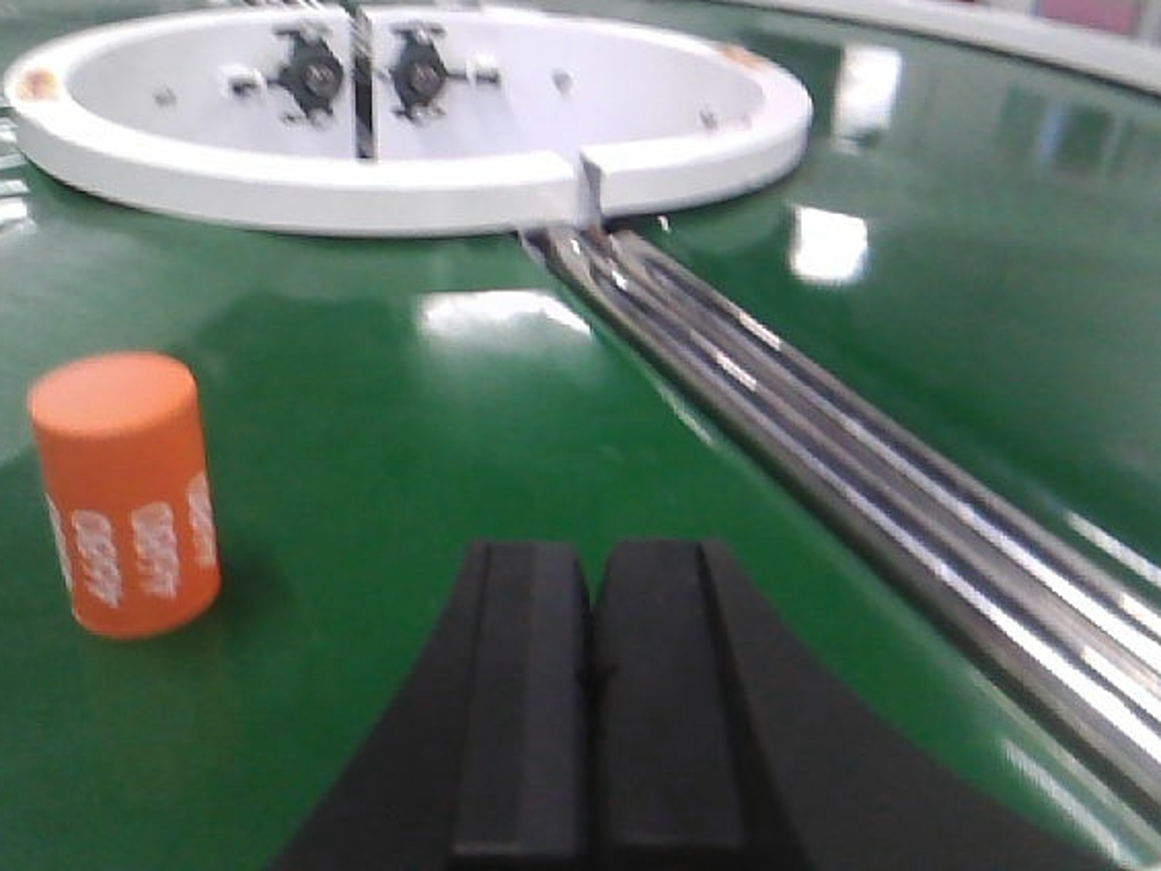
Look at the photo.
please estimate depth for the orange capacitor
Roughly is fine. 0.29 m.
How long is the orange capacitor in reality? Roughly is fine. 0.09 m.
